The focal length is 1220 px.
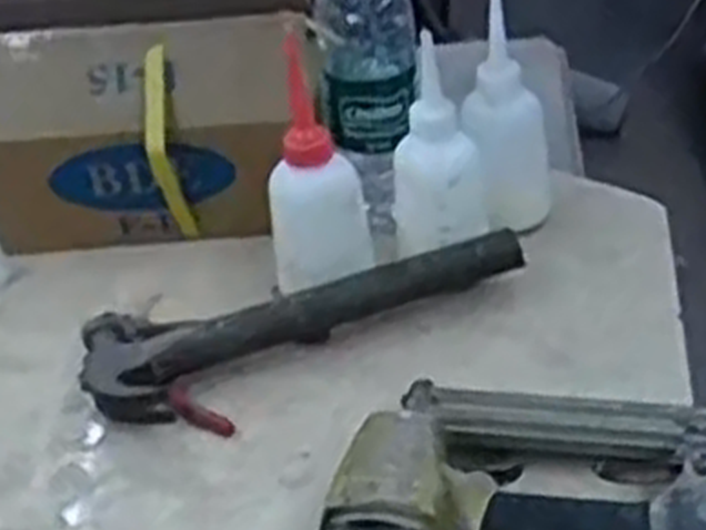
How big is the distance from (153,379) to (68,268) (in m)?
0.179

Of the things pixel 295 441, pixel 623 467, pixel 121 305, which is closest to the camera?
pixel 623 467

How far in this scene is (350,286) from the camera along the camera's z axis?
2.427 ft

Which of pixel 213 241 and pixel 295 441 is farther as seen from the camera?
pixel 213 241

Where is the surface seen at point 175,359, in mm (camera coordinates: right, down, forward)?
(-104, 56, 729)

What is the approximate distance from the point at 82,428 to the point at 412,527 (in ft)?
0.832

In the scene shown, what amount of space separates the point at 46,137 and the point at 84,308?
0.118m

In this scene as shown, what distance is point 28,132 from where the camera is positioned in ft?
2.771

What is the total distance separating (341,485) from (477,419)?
11.1 cm

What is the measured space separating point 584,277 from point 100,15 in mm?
394

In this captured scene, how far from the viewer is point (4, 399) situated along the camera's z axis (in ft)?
2.465

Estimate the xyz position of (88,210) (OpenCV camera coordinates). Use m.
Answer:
(-0.182, -0.037, 0.873)

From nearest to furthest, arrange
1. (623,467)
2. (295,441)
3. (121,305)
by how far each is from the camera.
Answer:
(623,467), (295,441), (121,305)

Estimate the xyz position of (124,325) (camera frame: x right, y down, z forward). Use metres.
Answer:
(-0.142, 0.038, 0.781)

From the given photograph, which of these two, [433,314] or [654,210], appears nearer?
[433,314]

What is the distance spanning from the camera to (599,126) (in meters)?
2.466

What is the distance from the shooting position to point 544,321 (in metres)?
0.745

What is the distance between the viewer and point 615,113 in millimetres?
2489

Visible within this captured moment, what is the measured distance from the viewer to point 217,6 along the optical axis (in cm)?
90.5

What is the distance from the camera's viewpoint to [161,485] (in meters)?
0.674

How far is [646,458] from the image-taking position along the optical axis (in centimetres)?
61.8

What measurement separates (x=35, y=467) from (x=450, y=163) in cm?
30.5
